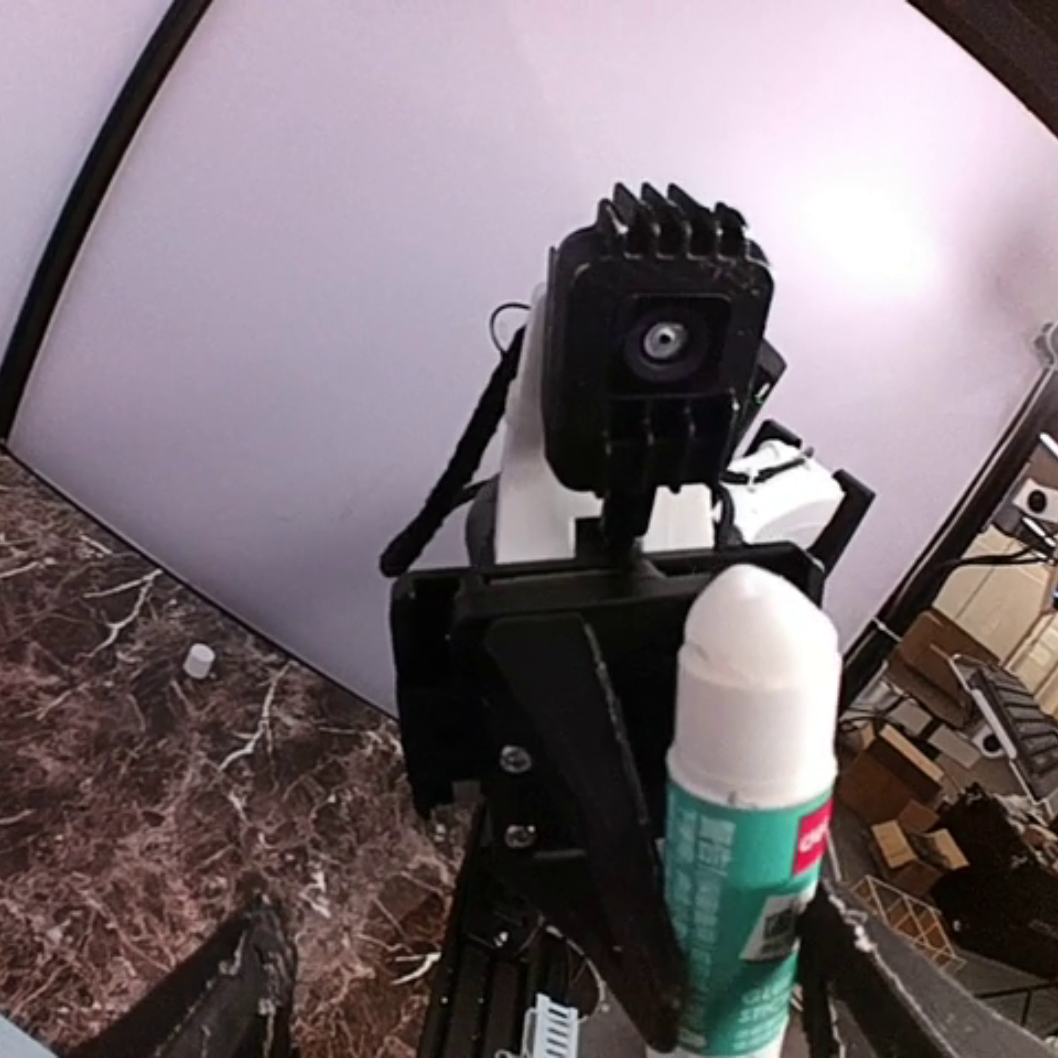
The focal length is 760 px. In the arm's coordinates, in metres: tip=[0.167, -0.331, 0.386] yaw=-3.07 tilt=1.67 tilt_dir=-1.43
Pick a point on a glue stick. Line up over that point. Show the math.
Glue stick: pixel (759, 660)
Spot straight below the gripper: (550, 933)
Error right in the picture ≈ -0.001 m
Error up in the picture ≈ 0.005 m
Picture right, in the arm's axes = (cos(yaw), sin(yaw)) = (cos(-3.07), sin(-3.07)) = (-0.997, -0.072)
Picture up, in the arm's axes = (-sin(yaw), cos(yaw)) = (0.072, -0.997)
Move = error right × picture right + error up × picture up = -0.001 × (-0.997, -0.072) + 0.005 × (0.072, -0.997) = (0.001, -0.005) m
Goal = tip + move = (0.167, -0.331) + (0.001, -0.005) = (0.168, -0.336) m
Length of the move = √(0.001² + (-0.005)²) = 0.005 m
Lined up before the move (within 0.02 m)? 0.005 < 0.02, so yes
